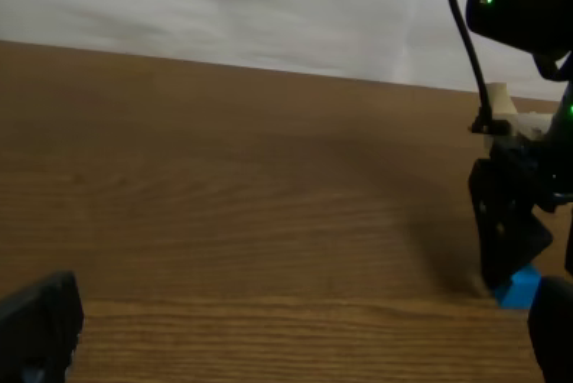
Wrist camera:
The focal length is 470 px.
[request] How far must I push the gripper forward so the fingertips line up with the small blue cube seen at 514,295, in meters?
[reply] approximately 0.19 metres
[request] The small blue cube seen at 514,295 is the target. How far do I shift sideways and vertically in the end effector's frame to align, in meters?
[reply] 0.14 metres right and 0.18 metres down
